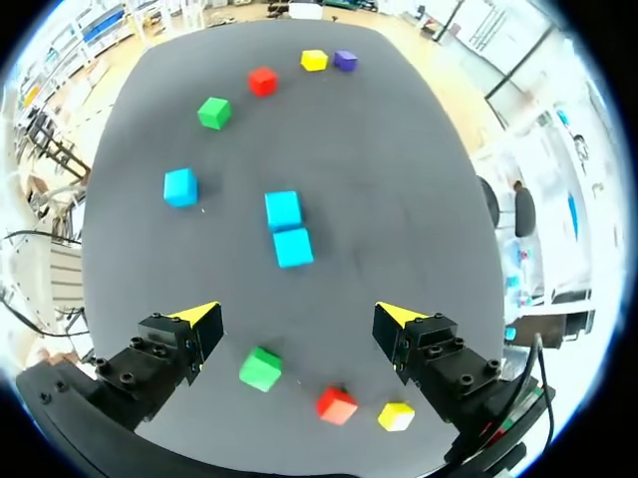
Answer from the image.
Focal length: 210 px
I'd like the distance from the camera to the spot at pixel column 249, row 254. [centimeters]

approximately 21.1 centimeters

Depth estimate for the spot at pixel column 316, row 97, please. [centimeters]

approximately 27.0 centimeters

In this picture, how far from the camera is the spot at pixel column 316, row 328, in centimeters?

approximately 20.4 centimeters

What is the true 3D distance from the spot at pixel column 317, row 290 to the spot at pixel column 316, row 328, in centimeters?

approximately 4.1 centimeters

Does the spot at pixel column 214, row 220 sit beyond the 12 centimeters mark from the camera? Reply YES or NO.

YES

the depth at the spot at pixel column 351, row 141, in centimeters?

approximately 25.8 centimeters

